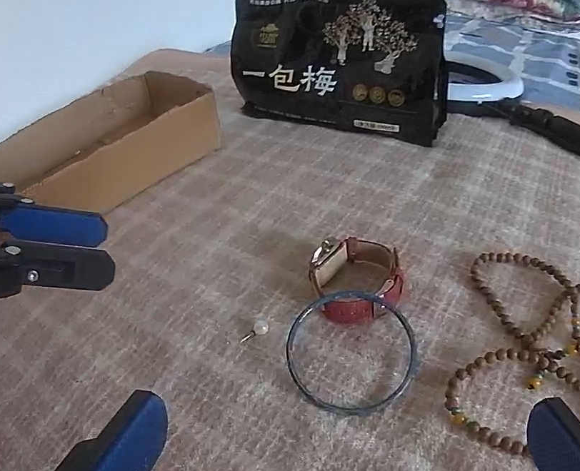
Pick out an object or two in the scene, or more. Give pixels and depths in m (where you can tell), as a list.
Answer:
- black snack bag (340,68): 0.422 m
- blue-grey bangle (352,358)
- brown bead necklace (561,342)
- pearl pin (258,328): 0.257 m
- red-strap watch (358,275): 0.284 m

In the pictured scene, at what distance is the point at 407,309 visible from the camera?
10.05 inches

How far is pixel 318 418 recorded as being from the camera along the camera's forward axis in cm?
20.9

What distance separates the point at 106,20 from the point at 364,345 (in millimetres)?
703

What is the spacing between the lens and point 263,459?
0.640ft

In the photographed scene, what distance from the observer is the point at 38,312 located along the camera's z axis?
0.958 feet

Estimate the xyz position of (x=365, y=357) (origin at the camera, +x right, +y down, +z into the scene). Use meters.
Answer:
(0.041, 0.067, 0.233)

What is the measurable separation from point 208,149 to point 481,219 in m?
0.266

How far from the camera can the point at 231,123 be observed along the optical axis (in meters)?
0.492

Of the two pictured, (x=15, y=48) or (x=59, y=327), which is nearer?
(x=59, y=327)

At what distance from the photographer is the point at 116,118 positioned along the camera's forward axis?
0.504 m

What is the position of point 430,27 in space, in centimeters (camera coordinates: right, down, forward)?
(12.3, -19.4, 35.7)

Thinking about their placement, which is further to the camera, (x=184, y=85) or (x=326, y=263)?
(x=184, y=85)

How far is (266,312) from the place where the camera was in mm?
268

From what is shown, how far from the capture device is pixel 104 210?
0.372 meters

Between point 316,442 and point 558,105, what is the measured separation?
564mm

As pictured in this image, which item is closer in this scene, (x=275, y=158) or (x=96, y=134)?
(x=275, y=158)

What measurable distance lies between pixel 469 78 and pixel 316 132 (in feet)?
0.990
